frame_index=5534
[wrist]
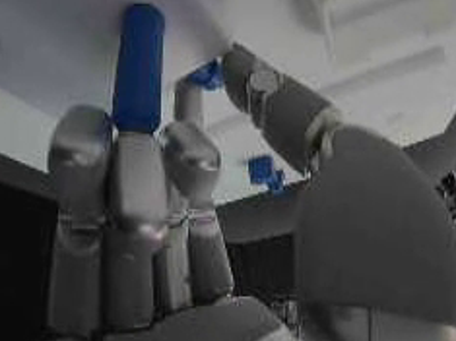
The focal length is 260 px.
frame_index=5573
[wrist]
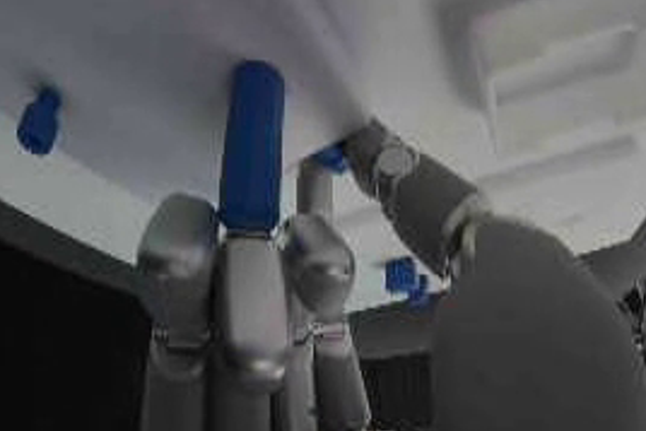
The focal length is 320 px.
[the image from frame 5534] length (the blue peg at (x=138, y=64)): 1.6 in.
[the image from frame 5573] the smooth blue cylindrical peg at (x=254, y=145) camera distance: 3.1 in.
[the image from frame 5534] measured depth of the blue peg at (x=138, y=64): 3.2 in.
